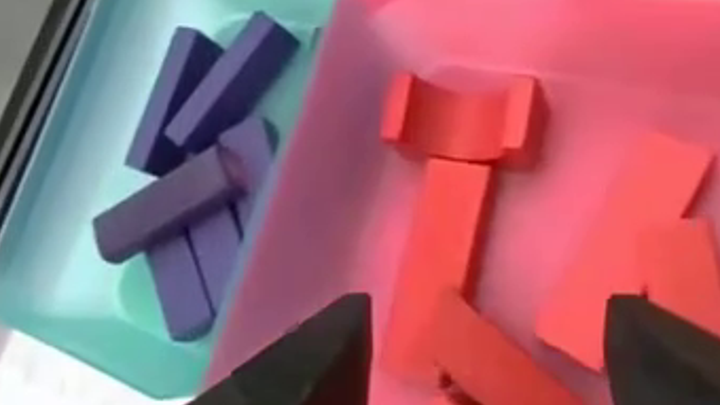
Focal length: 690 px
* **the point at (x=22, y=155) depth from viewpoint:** 40.4 cm.
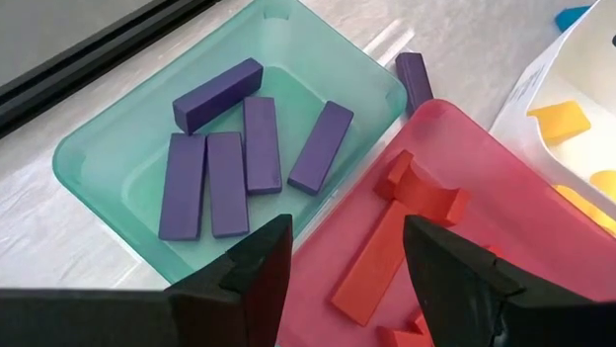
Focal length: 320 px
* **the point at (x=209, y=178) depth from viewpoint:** 23.3 cm.
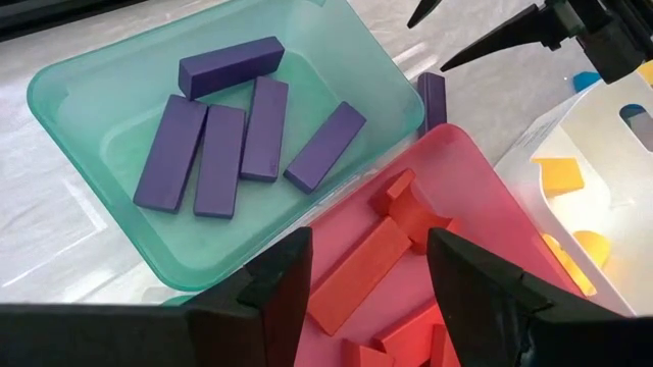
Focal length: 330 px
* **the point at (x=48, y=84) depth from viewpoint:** 15.3 cm.
